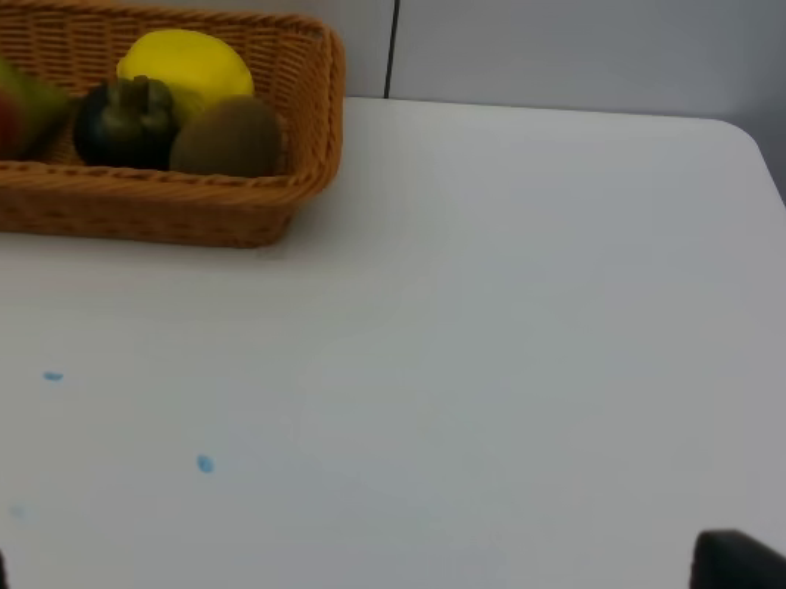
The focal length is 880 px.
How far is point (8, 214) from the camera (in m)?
0.560
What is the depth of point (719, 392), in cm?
52.4
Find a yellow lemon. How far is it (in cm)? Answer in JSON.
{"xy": [202, 72], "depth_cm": 59.6}
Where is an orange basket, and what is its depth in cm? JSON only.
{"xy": [68, 43], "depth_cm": 64.7}
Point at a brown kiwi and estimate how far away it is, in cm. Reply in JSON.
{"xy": [236, 139], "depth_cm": 55.7}
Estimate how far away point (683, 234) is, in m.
0.625
